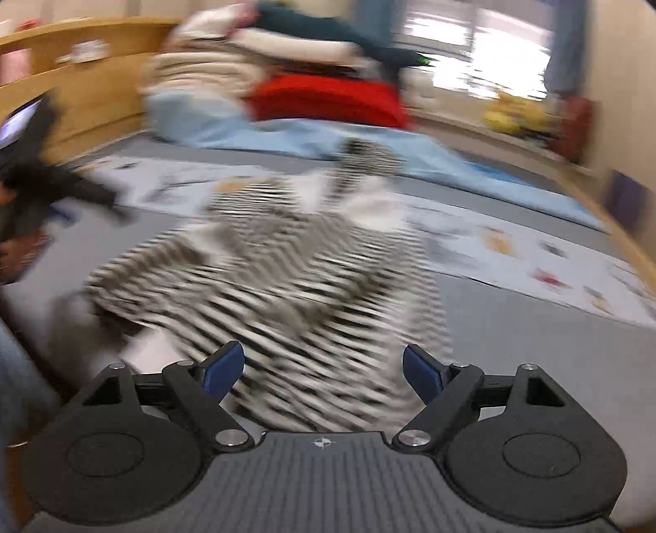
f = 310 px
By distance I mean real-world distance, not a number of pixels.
Prompt: How far off is the spot at pixel x=533, y=153 from the spot at pixel x=551, y=276?
Response: ~43.6 inches

Prompt: i need the depth for the spot at pixel x=263, y=89
Response: About 39.5 inches from the camera.

Prompt: How far away from the viewer does the spot at pixel x=521, y=381 sit?
Response: Approximately 2.9 inches.

Prompt: camera to the spot at pixel x=551, y=276 distance pls
Response: That's 20.3 inches.

Prompt: How much depth separates the spot at pixel x=451, y=317 from the spot at pixel x=533, y=153?
Response: Depth difference is 33.5 inches.

